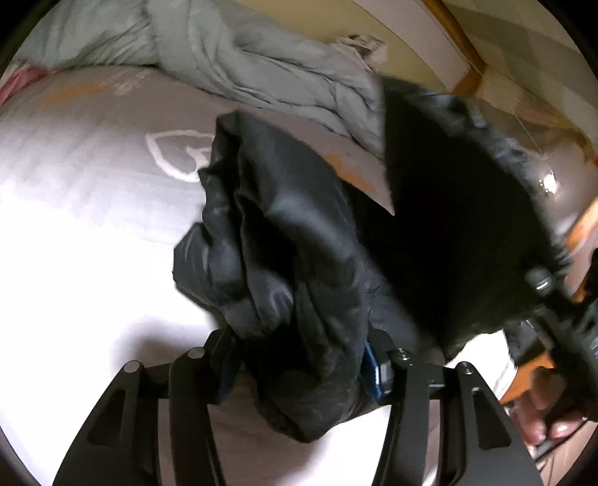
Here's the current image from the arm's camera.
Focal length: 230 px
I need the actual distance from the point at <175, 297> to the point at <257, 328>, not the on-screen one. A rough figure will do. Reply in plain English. My estimate is 87 mm.
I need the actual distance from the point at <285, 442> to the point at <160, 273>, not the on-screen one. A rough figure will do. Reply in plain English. My estimate is 149 mm.
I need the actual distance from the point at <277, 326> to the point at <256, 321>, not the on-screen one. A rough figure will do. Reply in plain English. My estimate is 12 mm.
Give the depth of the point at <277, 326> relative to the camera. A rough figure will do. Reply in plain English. That's 82 mm.
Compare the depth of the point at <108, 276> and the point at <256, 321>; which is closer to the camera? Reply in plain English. That's the point at <256, 321>.
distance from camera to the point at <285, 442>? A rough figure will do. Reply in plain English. It's roughly 114 mm from the lens.
